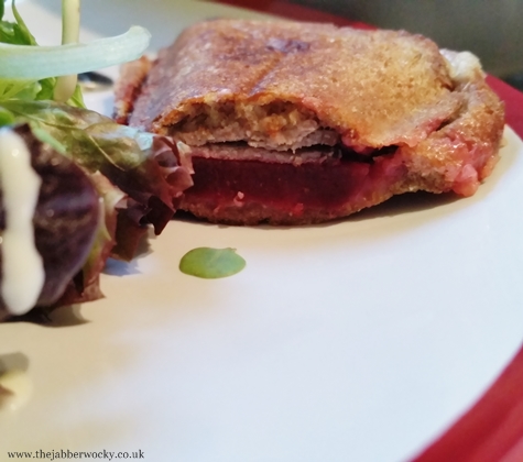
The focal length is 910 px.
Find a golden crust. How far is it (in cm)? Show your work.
Position in the image: (328, 102)
Edges: (117, 99), (503, 125)
Span in the image = √((503 - 117)² + (125 - 99)²) = 387 px
Real span ≈ 10.7 cm
Depth = focal length × real span / span in the image = 910 × 10.7 / 387 = 25.2 cm
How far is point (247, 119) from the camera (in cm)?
24.4
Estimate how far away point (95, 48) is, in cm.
22.5
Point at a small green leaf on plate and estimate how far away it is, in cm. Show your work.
Position in the image: (211, 263)
Edges: (180, 263), (244, 262)
Span in the image = √((244 - 180)² + (263 - 262)²) = 64 px
Real span ≈ 1.6 cm
Depth = focal length × real span / span in the image = 910 × 1.6 / 64 = 22.8 cm
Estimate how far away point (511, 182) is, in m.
0.248
